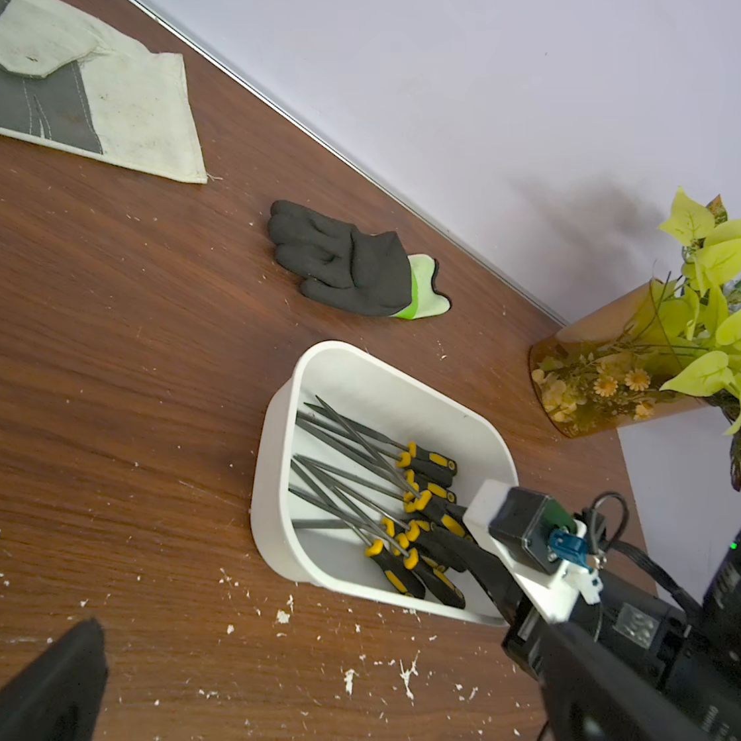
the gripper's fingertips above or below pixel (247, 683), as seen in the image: above
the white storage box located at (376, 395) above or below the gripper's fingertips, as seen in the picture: above
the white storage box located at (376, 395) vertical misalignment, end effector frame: down by 0.098 m
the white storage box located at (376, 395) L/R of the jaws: right
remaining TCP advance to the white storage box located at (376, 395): 0.273 m
